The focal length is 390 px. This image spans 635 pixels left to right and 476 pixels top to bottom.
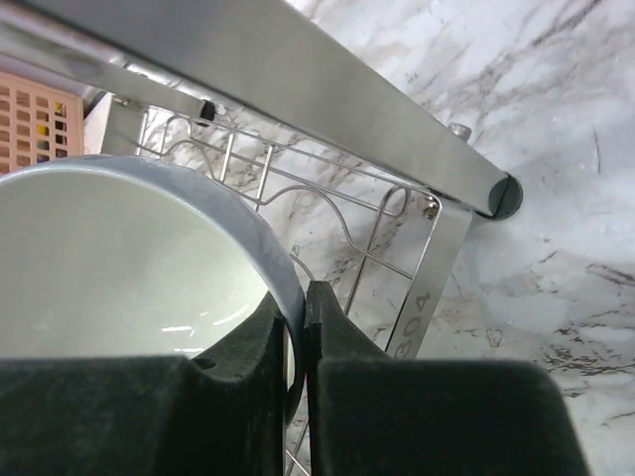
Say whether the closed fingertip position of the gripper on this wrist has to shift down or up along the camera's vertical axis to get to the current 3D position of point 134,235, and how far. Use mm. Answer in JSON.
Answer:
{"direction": "up", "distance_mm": 20}

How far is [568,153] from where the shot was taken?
17.1 centimetres

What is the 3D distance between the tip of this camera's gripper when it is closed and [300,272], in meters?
0.117

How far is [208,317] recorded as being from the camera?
155mm

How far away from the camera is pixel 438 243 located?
136 millimetres

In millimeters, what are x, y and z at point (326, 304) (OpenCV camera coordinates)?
(2, 19, 114)

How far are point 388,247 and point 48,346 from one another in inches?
6.52

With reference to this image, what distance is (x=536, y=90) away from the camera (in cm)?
18.1

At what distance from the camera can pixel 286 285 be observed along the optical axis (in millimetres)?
112

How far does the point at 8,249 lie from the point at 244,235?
80mm

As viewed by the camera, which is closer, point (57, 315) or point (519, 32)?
point (57, 315)

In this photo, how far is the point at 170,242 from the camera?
0.467 feet

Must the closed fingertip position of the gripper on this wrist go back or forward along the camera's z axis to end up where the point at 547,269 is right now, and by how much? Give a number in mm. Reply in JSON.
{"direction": "forward", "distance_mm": 24}

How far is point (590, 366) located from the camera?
16.1cm

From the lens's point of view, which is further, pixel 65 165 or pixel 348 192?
pixel 348 192

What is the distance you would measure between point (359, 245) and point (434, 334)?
0.067 meters

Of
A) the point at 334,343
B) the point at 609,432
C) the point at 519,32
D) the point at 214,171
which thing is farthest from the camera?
the point at 214,171

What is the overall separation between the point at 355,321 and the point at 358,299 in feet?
0.044

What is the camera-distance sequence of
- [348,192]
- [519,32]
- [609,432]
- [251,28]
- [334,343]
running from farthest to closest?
1. [348,192]
2. [519,32]
3. [609,432]
4. [334,343]
5. [251,28]

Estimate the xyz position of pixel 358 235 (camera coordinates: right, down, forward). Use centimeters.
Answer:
(2.4, -0.3, 23.9)

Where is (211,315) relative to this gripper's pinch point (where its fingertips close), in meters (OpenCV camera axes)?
(-0.036, 0.012, 0.005)

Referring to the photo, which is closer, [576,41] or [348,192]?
[576,41]

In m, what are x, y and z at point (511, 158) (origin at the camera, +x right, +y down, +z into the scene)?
(0.092, -0.039, 0.186)

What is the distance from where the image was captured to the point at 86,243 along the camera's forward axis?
136mm

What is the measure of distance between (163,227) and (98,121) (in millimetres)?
458

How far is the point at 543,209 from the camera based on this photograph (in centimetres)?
17.6

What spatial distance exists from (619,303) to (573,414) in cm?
5.0
